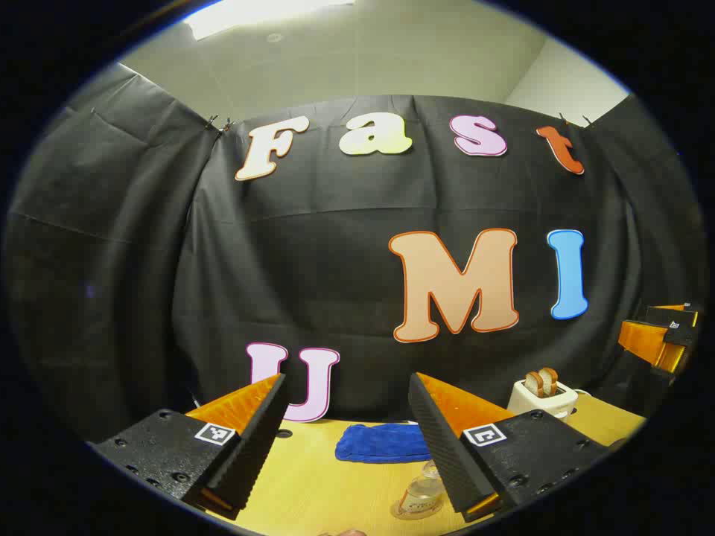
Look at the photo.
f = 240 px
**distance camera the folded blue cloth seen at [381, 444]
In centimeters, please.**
40.2 centimeters

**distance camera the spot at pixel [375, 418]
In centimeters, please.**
56.4 centimeters

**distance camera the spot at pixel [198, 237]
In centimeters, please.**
65.8 centimeters

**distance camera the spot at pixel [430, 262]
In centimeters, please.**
57.7 centimeters

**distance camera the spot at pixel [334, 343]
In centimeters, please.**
59.0 centimeters

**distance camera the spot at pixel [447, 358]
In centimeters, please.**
56.1 centimeters

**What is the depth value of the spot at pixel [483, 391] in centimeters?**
52.4 centimeters

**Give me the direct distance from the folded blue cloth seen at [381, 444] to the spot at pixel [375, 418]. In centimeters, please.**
16.6 centimeters

